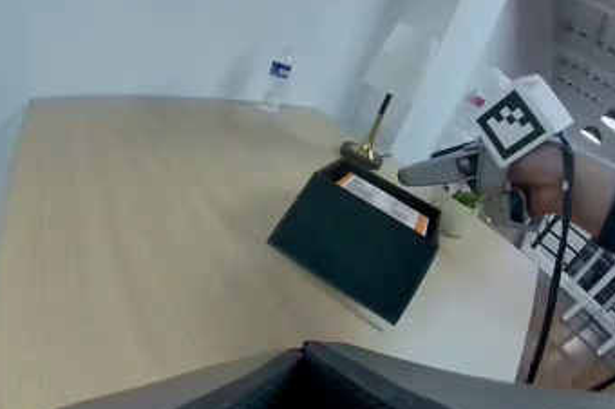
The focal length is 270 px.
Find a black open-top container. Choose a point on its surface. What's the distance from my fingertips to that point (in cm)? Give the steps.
Where the fingertips would meet: at (316, 338), depth ≈ 11.0 cm
Black open-top container: at (339, 236), depth ≈ 35.1 cm
Forward = object depth - fingertip depth = 35.1 - 11.0 = 24.1 cm
Right of the fingertips ≈ 4.6 cm
Down from the fingertips ≈ -2.3 cm
Distance = sqrt(forward^2 + right^2 + down^2) = sqrt(24.1^2 + 4.6^2 + (-2.3)^2) = 24.6 cm
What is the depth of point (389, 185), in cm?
43.6
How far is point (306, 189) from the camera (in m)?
0.368
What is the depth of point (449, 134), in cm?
115.8
